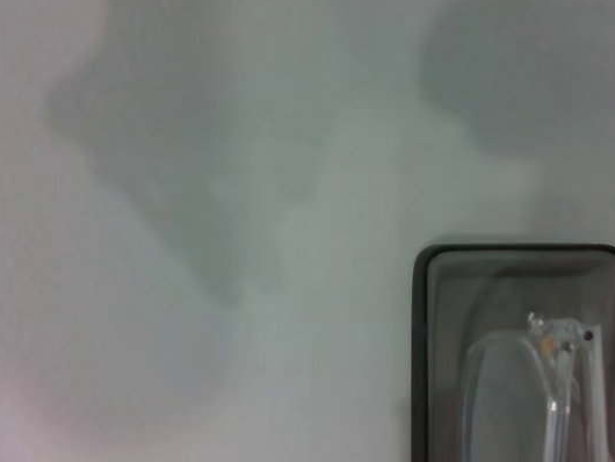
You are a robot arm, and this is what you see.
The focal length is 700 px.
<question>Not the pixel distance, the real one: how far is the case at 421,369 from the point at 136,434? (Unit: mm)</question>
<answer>91mm</answer>
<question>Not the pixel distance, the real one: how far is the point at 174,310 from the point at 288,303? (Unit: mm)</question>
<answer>35mm</answer>
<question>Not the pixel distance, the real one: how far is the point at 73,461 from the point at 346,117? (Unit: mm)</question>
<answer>133mm</answer>
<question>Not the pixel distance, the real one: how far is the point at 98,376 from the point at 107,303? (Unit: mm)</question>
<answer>22mm</answer>
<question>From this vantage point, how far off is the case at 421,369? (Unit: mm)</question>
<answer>225mm</answer>
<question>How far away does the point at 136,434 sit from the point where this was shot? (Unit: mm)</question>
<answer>218mm</answer>
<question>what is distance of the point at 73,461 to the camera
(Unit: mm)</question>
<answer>217mm</answer>
